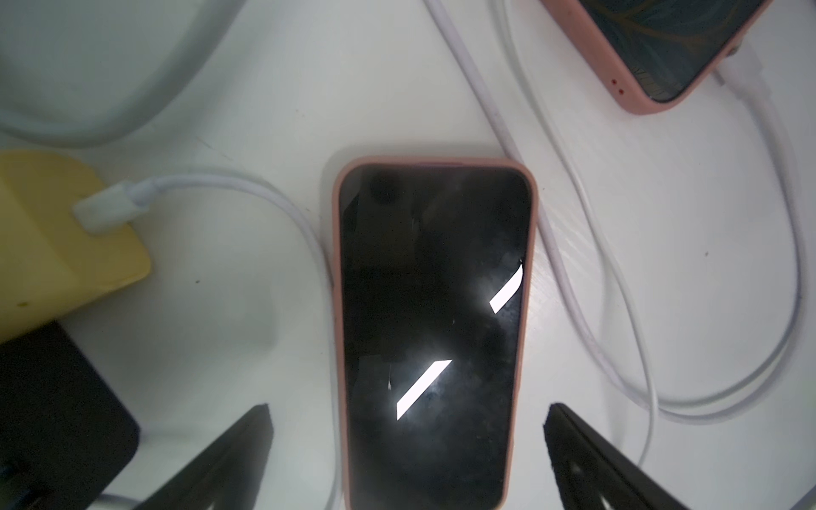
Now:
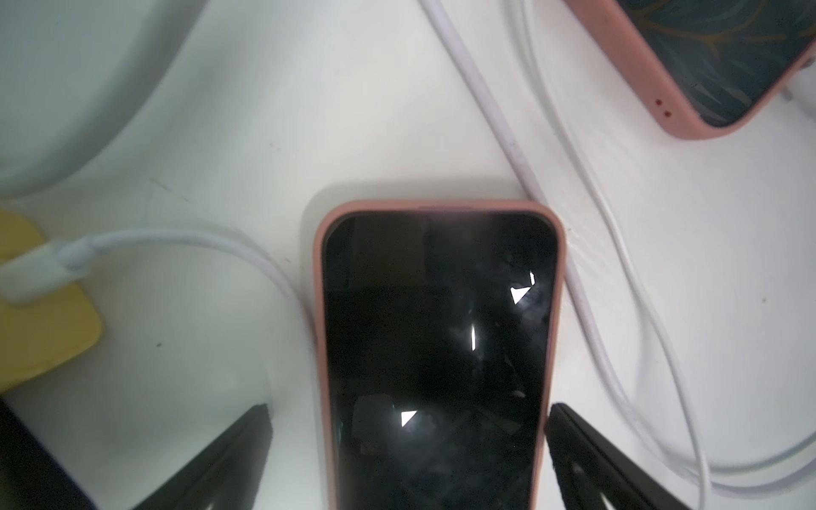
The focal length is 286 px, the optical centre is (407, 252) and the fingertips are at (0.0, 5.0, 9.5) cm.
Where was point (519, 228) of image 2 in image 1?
[500, 182]
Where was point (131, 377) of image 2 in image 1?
[173, 309]
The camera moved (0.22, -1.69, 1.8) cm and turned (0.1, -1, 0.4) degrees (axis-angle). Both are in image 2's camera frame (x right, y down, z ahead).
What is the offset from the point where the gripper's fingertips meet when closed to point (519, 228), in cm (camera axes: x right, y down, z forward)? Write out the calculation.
Match in image 1: (500, 182)
Lens distortion: small
Corrected for the turn = (500, 182) rotated by (-0.1, 1, -0.4) degrees = (505, 181)
Shift in y = 181 - 228 = -47 px
Pixels from centre = 181 - 252 = -71 px
Depth = (focal length * move down - pixels from centre * move ahead) / shift = (286 * (-1.69) - (-71) * 1.8) / (-47) = (-483.34 - (-127.8)) / (-47) = -355.54 / (-47) = 7.6 cm
Right of the camera = (x - centre x) * depth / focal length = (519 - 407) * 7.6 / 286 = 3.0 cm
Down from the camera = (y - centre y) * depth / focal length = (228 - 252) * 7.6 / 286 = -0.6 cm
Offset = (right, down, depth) - fingertips = (3.0, -0.6, 7.6) - (0.0, 5.0, 9.5) = (3.0, -5.6, -1.9) cm
If I closed now, would that point be between the fingertips? no
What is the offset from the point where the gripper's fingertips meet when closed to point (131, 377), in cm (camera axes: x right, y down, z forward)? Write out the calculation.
Match in image 1: (173, 309)
Lens distortion: small
Corrected for the turn = (173, 309) rotated by (-0.1, 1, -0.4) degrees = (182, 310)
Shift in y = 310 - 377 = -67 px
Pixels from centre = 310 - 252 = 58 px
Depth = (focal length * move down - pixels from centre * move ahead) / shift = (286 * (-1.69) - 58 * 1.8) / (-67) = (-483.34 - 104.4) / (-67) = -587.74 / (-67) = 8.8 cm
Right of the camera ~ -8.5 cm
Down from the camera ~ 3.6 cm
Offset = (right, down, depth) - fingertips = (-8.5, 3.6, 8.8) - (0.0, 5.0, 9.5) = (-8.5, -1.4, -0.7) cm
If I closed now, would that point be between the fingertips? no
